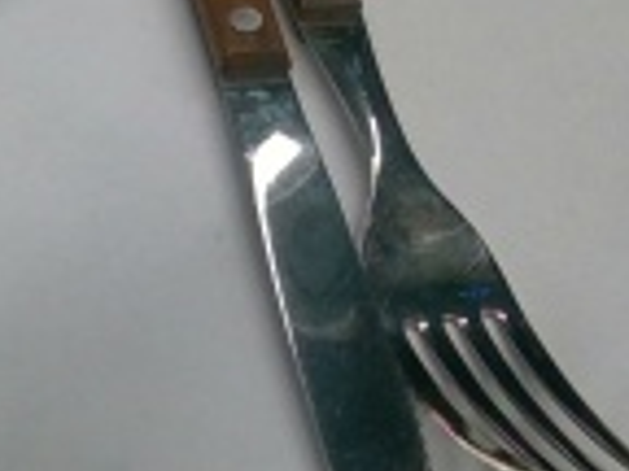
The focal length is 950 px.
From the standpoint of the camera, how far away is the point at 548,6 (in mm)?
207

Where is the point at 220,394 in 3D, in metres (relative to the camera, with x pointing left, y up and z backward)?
(0.014, -0.024, -0.139)

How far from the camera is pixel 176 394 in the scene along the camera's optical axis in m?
0.138

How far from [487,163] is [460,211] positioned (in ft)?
0.043

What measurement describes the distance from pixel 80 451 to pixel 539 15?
5.21 inches

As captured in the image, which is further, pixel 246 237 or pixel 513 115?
pixel 513 115

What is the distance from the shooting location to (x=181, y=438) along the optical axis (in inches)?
5.27

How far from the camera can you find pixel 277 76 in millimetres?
172

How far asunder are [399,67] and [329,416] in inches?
3.14

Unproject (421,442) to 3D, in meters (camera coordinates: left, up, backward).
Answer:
(-0.014, -0.029, -0.134)

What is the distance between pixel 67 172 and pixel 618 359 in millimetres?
94

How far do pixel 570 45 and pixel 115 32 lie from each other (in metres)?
0.091

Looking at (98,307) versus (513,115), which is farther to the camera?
(513,115)

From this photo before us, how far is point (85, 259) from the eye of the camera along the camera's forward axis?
0.149 metres

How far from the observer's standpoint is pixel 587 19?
0.207 meters

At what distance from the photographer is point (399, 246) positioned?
15.6 centimetres

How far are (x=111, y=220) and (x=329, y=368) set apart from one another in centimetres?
4.5

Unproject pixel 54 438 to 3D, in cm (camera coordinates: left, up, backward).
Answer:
(3.7, -2.9, -13.0)

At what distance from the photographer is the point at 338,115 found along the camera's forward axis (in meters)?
0.176

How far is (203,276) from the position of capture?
0.496 ft
